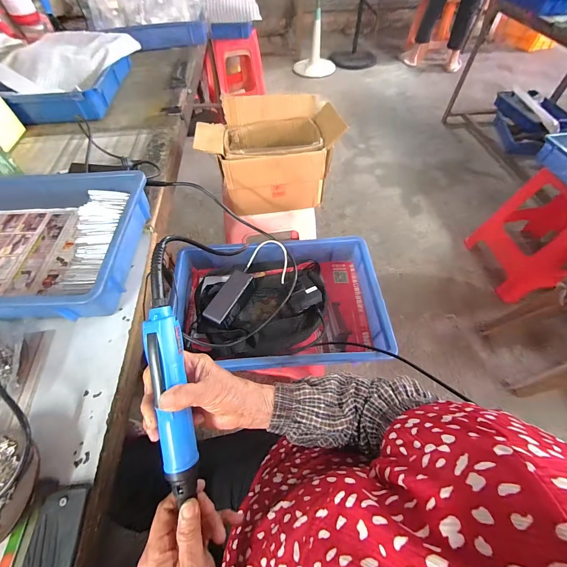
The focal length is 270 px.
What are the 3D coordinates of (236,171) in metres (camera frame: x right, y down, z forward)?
(-0.115, -0.272, 0.670)

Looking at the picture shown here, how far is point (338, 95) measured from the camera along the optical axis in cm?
222.1

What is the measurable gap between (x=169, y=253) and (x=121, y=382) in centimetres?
31.4

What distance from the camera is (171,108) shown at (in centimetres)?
82.4

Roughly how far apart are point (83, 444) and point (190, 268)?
40.2 cm

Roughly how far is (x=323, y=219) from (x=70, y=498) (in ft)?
4.366

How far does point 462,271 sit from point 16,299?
4.749ft

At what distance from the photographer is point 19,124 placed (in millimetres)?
709

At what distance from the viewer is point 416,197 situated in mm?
1552

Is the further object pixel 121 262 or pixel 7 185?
pixel 7 185

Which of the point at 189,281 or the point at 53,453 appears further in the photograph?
the point at 189,281

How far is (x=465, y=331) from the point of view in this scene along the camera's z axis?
1.097m

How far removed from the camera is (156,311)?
0.941 feet

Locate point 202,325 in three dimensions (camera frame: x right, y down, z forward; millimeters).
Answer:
(-170, 90, 581)

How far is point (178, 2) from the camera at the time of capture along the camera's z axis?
1.030 metres

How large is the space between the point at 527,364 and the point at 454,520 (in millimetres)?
1190

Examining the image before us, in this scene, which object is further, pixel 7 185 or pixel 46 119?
pixel 46 119

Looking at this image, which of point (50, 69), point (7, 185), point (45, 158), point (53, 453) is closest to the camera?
point (53, 453)

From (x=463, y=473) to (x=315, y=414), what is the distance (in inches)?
6.83

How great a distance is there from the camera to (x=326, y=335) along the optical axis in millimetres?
590

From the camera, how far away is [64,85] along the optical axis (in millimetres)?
798

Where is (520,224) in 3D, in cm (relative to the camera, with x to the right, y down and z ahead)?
(107.3, -26.6, 124.4)

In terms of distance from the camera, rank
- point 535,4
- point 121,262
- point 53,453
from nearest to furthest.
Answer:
point 53,453 < point 121,262 < point 535,4
